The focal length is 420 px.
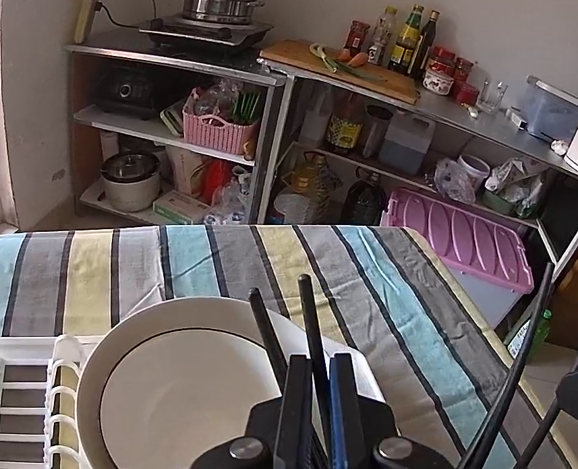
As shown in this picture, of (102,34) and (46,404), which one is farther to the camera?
(102,34)

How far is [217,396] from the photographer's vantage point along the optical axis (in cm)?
23.6

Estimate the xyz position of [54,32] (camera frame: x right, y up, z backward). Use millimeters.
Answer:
(-731, 627, -1018)

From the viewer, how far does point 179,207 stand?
1.495 meters

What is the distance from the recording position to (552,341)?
56.29 inches

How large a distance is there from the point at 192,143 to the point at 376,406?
1232 millimetres

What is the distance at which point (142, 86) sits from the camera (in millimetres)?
1277

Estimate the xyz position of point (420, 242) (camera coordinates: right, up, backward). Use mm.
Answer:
(175, -9, -534)

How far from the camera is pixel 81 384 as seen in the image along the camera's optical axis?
198 mm

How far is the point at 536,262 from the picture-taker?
131.7 cm

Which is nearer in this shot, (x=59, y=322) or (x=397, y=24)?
(x=59, y=322)

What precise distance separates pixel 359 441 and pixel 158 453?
161 mm

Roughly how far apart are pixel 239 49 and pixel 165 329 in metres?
1.047

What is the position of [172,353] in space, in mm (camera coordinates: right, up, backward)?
(-72, -71, -238)

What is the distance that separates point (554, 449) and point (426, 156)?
4.261 feet

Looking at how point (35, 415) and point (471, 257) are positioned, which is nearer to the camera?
point (35, 415)

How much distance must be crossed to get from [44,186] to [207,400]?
53.56 inches

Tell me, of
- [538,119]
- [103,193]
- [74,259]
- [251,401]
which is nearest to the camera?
[251,401]

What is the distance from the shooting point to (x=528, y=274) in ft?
4.039

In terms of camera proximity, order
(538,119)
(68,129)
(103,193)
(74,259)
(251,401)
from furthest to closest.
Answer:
(103,193) > (68,129) > (538,119) > (74,259) > (251,401)

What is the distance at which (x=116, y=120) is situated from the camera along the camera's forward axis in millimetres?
1296

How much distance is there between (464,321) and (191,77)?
118.3 centimetres

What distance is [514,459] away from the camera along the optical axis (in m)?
0.283
